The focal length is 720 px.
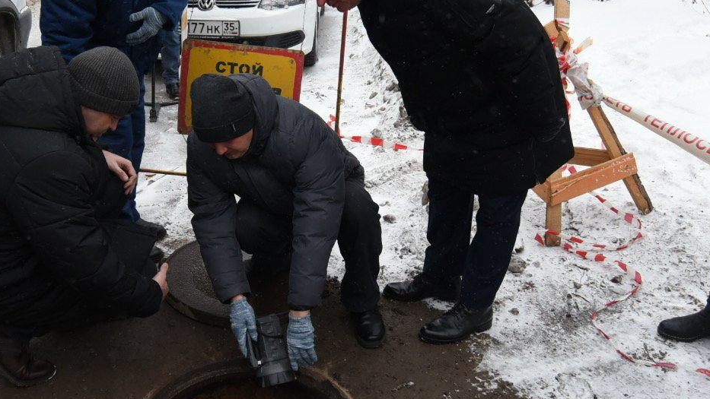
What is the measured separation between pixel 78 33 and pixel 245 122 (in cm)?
123

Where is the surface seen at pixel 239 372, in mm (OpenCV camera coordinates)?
(-489, 717, 2995)

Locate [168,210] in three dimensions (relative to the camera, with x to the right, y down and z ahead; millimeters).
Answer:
(-1107, 66, 4162)

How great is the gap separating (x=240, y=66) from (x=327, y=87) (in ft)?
8.03

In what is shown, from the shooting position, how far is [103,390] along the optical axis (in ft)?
9.00

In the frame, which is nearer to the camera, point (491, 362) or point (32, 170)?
point (32, 170)

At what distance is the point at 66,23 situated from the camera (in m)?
3.09

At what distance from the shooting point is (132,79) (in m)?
2.33

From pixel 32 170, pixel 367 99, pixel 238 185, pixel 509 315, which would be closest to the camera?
pixel 32 170

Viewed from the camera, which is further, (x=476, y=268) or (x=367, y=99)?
(x=367, y=99)

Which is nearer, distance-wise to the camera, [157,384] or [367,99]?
[157,384]

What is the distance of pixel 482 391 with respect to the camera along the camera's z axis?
292cm

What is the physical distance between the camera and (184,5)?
3506mm

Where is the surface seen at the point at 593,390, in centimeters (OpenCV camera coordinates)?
(90, 73, 294)

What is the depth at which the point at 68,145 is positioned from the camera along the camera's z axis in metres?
2.28

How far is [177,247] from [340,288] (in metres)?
0.96

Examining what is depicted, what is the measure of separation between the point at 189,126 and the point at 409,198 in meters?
1.39

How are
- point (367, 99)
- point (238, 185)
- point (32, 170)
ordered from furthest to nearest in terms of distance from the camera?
point (367, 99) → point (238, 185) → point (32, 170)

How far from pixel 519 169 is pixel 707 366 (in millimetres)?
1140

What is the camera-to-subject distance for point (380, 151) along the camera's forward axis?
495 cm

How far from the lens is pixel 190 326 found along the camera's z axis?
10.4ft

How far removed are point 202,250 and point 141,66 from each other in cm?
131

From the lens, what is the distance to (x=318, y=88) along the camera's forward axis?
257 inches
